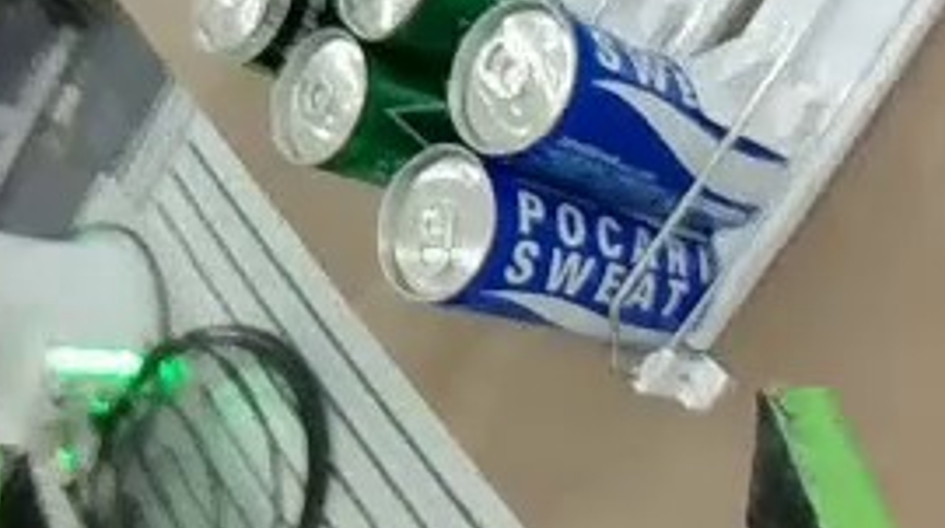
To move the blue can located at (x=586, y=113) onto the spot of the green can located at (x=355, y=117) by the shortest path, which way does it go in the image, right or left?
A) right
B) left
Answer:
B)
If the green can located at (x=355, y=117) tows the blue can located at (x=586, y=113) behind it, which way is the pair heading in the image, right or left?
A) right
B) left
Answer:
B)
